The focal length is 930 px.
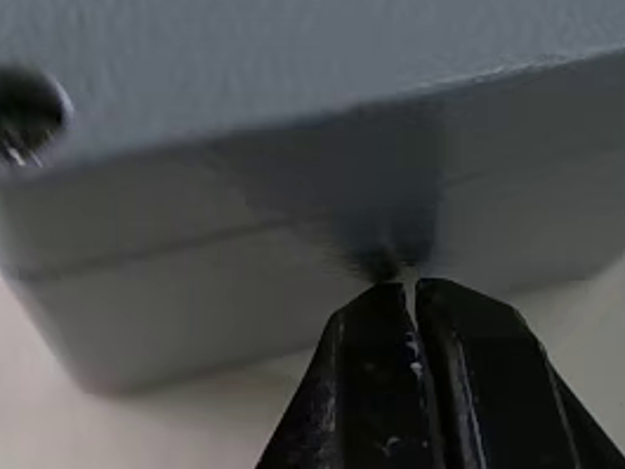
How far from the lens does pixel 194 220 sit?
75mm

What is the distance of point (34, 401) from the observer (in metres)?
0.114

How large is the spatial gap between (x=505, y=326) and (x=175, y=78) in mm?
37

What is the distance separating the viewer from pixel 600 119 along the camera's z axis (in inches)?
3.14

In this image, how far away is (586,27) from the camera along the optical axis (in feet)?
0.230

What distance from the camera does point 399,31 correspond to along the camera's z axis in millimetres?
68

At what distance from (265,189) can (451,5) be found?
0.78 inches

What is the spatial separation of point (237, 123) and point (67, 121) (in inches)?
0.45

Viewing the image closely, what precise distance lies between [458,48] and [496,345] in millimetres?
26

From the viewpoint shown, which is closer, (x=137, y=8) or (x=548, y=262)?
(x=137, y=8)

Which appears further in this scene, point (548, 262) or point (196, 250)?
point (548, 262)

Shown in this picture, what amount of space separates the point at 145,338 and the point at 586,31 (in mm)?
53

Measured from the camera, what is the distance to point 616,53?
0.070 meters

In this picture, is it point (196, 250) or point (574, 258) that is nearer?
point (196, 250)

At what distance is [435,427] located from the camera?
72 mm

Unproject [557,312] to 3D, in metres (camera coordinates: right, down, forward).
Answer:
(0.032, 0.010, 0.120)

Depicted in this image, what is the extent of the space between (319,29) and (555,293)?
0.065 m

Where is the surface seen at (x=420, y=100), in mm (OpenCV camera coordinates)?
(8, -10, 67)

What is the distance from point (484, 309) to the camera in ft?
0.281

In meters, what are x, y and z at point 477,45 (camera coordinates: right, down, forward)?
(0.012, -0.014, 0.068)

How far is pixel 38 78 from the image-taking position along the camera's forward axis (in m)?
0.064
